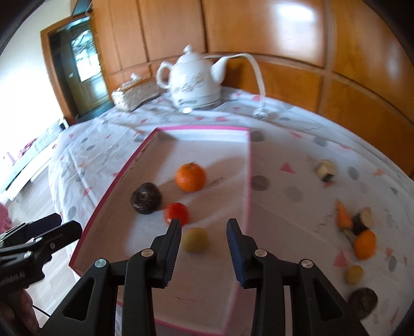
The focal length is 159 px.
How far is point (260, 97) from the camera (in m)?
0.309
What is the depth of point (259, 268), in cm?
6.8
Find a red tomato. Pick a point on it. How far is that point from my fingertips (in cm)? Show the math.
Where the fingertips would meet: at (204, 224), depth: about 12.9 cm
Red tomato: at (178, 213), depth: about 17.2 cm
Ahead = object depth - fingertip depth = 17.2 - 12.9 = 4.3 cm
Right of the fingertips: about -2.9 cm
Down from the fingertips: about -0.1 cm
Distance = sqrt(ahead^2 + right^2 + down^2) = sqrt(4.3^2 + (-2.9)^2 + (-0.1)^2) = 5.2 cm
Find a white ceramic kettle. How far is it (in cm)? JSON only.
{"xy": [196, 83], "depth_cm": 35.8}
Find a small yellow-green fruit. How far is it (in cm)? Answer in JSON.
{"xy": [195, 239], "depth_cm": 15.0}
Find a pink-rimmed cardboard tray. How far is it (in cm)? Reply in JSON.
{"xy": [114, 186], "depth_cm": 21.2}
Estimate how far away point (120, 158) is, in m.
0.307
